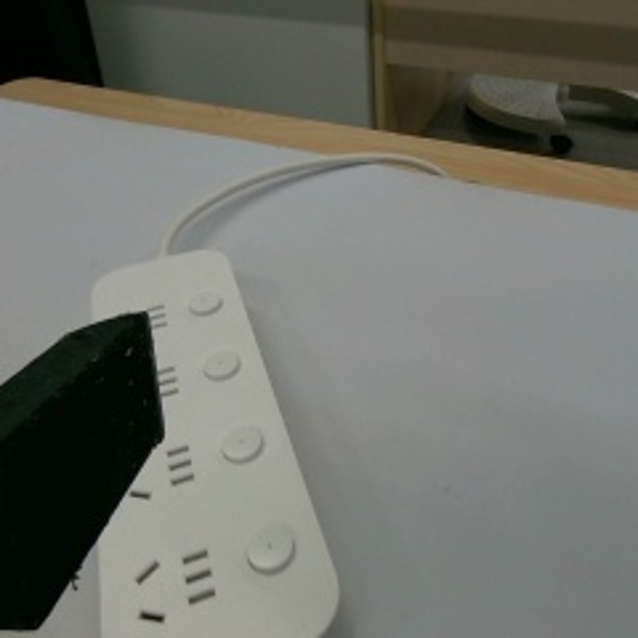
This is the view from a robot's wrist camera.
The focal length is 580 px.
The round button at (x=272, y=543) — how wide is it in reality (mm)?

A gripper closing on the round button at (x=272, y=543) needs an opening of about 14 millimeters.

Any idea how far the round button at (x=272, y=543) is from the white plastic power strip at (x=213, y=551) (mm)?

Measured in 3D, the distance from the round button at (x=272, y=543) to the white plastic power strip at (x=213, y=551) is 18 millimeters.

